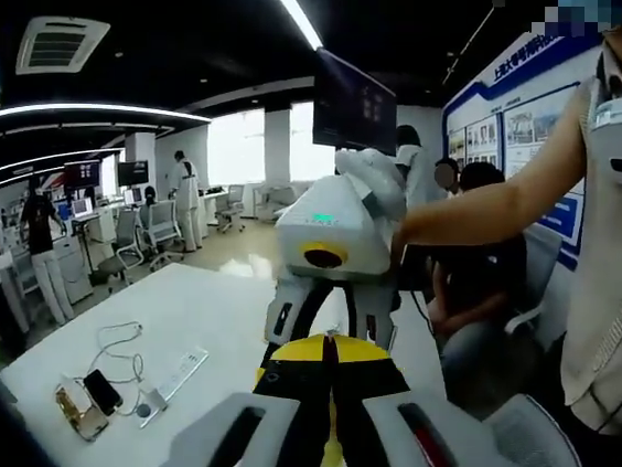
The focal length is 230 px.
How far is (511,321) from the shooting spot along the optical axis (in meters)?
0.670

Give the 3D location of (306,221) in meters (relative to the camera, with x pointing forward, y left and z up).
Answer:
(0.129, 0.003, 0.007)

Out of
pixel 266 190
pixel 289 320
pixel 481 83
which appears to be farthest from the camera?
pixel 266 190

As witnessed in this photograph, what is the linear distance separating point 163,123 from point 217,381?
683.2 cm

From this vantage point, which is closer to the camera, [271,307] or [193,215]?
[271,307]

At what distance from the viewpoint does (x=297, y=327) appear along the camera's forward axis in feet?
0.564

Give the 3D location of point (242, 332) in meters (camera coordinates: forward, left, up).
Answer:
(0.616, 0.204, -0.287)

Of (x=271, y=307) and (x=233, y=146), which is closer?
(x=271, y=307)

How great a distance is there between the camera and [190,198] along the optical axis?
124.68 inches

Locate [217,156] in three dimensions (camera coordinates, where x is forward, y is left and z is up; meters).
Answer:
(5.318, 2.371, 1.906)

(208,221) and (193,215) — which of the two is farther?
(208,221)

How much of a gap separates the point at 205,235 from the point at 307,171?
97.53 inches

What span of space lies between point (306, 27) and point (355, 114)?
1.652 metres

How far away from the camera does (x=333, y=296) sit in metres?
0.805

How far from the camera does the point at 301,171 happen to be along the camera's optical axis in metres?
4.880

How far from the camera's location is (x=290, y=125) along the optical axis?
472.7 cm

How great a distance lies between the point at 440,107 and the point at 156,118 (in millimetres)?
6775

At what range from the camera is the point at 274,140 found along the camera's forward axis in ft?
16.059

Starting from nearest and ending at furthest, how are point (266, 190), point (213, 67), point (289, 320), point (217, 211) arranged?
point (289, 320), point (213, 67), point (217, 211), point (266, 190)

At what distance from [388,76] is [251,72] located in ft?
7.857

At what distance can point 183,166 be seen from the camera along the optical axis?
3.073 m

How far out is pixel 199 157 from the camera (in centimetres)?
543.0

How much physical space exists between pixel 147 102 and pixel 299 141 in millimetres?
3555
